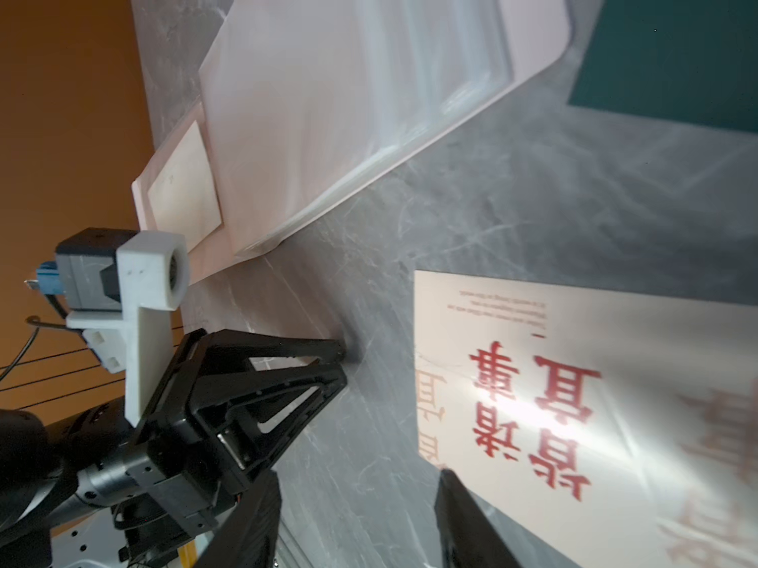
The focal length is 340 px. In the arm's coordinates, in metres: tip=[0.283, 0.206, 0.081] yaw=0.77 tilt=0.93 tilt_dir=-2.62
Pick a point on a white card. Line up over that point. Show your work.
White card: pixel (646, 423)
Spot straight below the gripper: (496, 400)
Offset right in the picture ≈ 0.045 m
Offset up in the picture ≈ 0.015 m (measured parallel to the ground, though from here the point appears below the landing spot)
Picture right, in the arm's axes = (cos(yaw), sin(yaw)) = (cos(0.77), sin(0.77)) = (0.718, 0.696)
Picture up, in the arm's axes = (-sin(yaw), cos(yaw)) = (-0.696, 0.718)
Move = offset right × picture right + offset up × picture up = 0.045 × (0.718, 0.696) + 0.015 × (-0.696, 0.718) = (0.022, 0.042) m
New position = tip + move = (0.283, 0.206) + (0.022, 0.042) = (0.305, 0.248) m
Distance to move = √(0.022² + 0.042²) = 0.047 m
Lined up already (within 0.02 m)? 0.047 ≥ 0.02, so no
